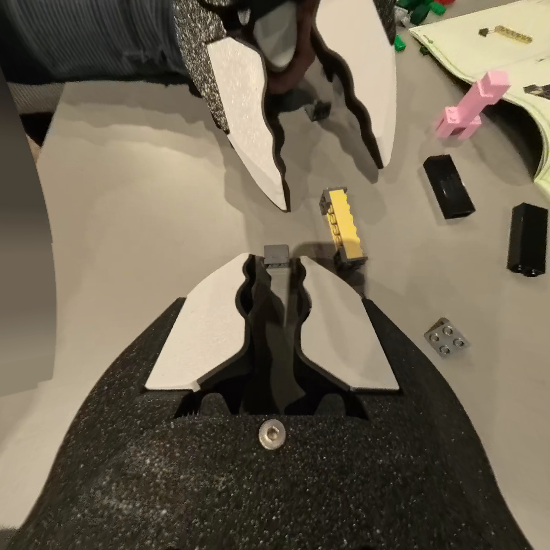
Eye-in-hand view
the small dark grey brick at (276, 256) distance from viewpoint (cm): 14.9
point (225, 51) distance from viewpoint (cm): 11.9
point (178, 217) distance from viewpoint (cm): 16.4
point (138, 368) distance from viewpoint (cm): 6.6
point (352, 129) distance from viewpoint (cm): 18.8
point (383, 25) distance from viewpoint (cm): 11.2
